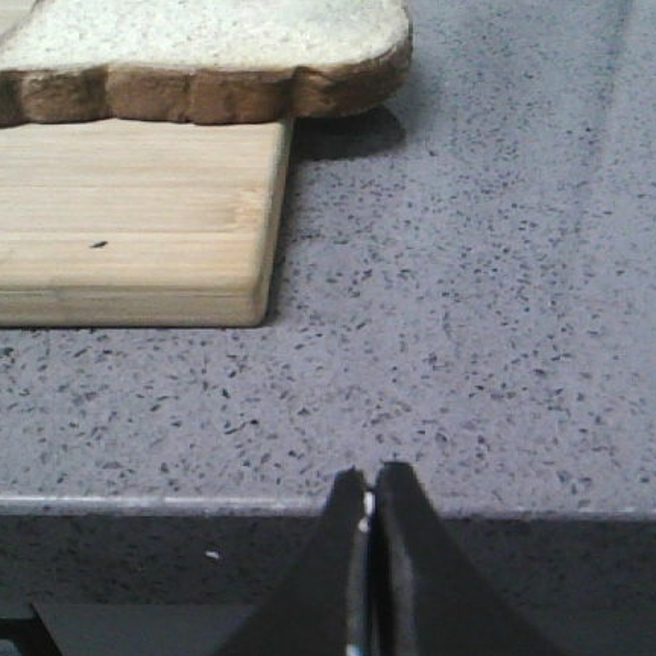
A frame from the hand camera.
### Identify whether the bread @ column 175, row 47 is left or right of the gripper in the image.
left

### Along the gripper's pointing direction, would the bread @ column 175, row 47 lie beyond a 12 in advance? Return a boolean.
false

